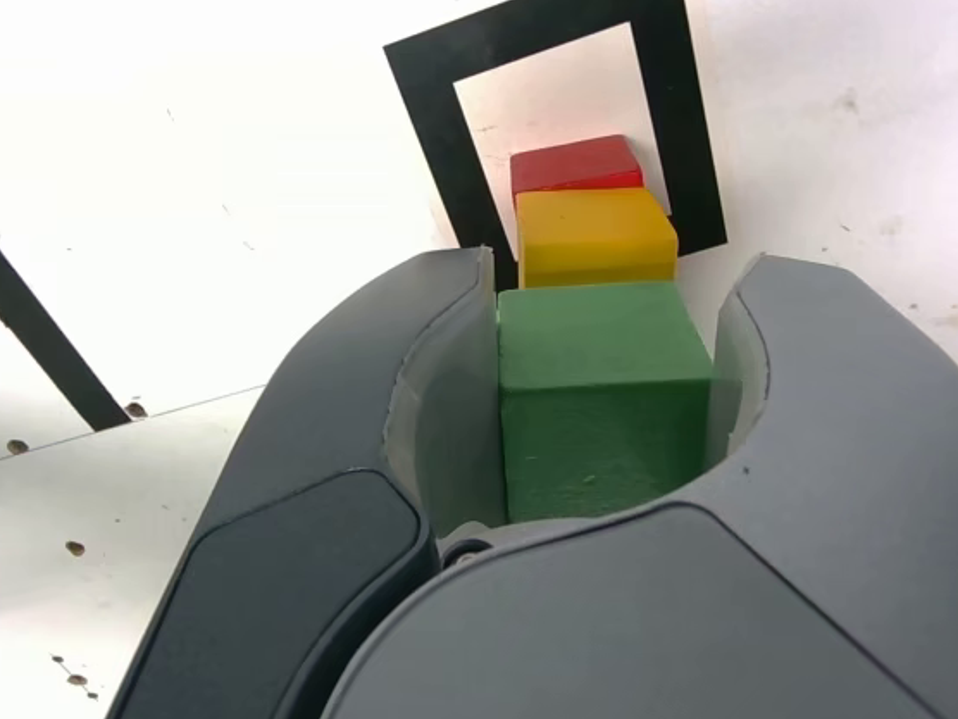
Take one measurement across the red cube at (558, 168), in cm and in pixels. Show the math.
Physical size ≈ 4.1 cm
Edges: (511, 175), (638, 159)
Apparent size = sqrt((638 - 511)^2 + (175 - 159)^2) = 128 px
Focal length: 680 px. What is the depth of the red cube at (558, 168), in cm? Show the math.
Distance = focal length * physical size / apparent size = 680 * 4.1 / 128 = 21.8 cm
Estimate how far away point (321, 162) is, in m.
0.241
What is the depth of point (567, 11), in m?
0.217
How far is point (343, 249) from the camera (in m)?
0.258
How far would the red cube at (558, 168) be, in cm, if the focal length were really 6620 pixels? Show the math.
Distance = focal length * physical size / apparent size = 6620 * 4.1 / 128 = 212.0 cm
